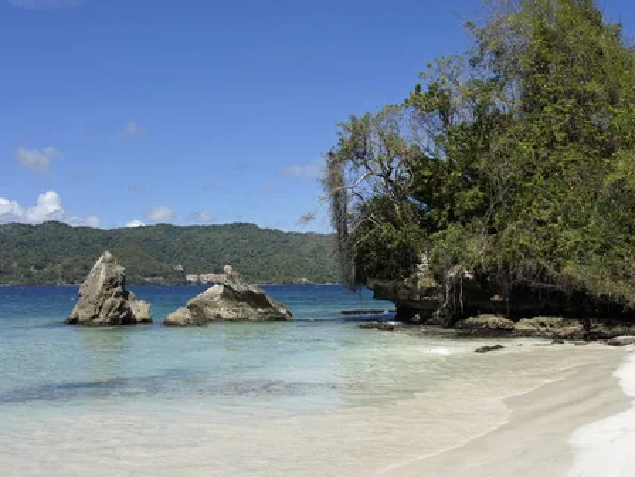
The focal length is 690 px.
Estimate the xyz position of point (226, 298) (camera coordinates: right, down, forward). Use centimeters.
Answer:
(-469, 309, 3572)

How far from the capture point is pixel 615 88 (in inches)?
1072

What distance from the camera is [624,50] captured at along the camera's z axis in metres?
29.4

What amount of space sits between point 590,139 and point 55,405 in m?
21.9

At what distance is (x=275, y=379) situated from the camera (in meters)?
15.6

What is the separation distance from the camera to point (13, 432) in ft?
34.7

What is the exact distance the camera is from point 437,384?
46.7 ft

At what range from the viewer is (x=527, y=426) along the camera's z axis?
9.66m

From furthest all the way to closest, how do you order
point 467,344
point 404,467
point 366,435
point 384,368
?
point 467,344 > point 384,368 > point 366,435 > point 404,467

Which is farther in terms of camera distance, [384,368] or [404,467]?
[384,368]

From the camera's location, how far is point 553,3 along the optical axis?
29522mm

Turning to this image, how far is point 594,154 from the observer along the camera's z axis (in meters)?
25.9

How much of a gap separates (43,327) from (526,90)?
81.5ft

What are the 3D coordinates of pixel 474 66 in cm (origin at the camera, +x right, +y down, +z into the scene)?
(685, -752, 3022)

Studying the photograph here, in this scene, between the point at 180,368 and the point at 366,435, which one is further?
the point at 180,368

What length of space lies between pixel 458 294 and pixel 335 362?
1109 cm

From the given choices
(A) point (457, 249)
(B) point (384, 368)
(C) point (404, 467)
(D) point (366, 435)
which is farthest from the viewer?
(A) point (457, 249)

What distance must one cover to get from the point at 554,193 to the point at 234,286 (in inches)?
668

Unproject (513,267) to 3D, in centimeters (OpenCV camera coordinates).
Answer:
(710, 105, 2498)

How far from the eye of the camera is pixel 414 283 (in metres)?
29.2

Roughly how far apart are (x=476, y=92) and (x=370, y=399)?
1953 cm

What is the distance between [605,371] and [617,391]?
9.40 feet

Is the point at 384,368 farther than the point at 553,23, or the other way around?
the point at 553,23
